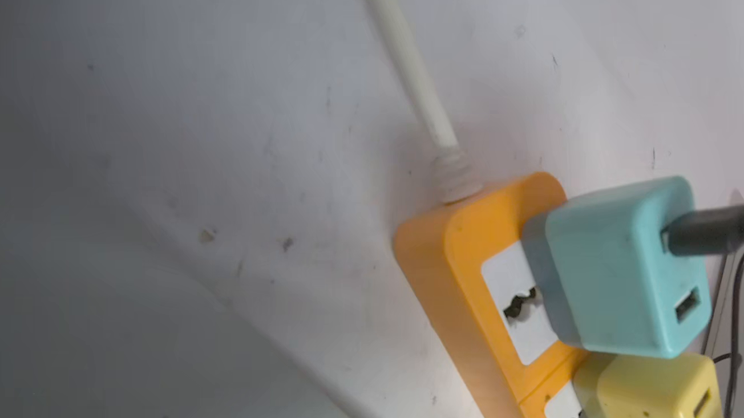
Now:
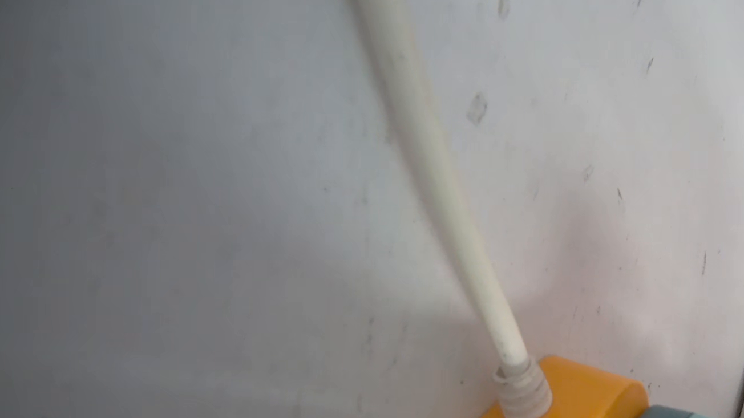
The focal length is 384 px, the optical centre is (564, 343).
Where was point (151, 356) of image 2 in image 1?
[162, 47]
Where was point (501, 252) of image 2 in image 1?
[442, 76]
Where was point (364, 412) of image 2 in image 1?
[325, 164]
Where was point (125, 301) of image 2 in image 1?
[144, 0]
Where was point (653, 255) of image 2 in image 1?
[598, 137]
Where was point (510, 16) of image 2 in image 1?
out of view
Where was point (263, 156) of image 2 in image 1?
out of view
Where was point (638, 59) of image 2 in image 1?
out of view
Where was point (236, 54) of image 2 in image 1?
out of view
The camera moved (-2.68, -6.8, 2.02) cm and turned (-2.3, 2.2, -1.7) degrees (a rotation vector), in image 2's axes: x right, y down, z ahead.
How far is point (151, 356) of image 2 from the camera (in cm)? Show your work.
Same point in image 1: (162, 47)
Lens distortion: small, but non-square pixels can throw off triangulation
Depth: about 5.8 cm
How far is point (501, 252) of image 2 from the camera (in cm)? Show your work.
Same point in image 1: (442, 76)
Lens distortion: small, but non-square pixels can throw off triangulation
Depth: about 10.4 cm
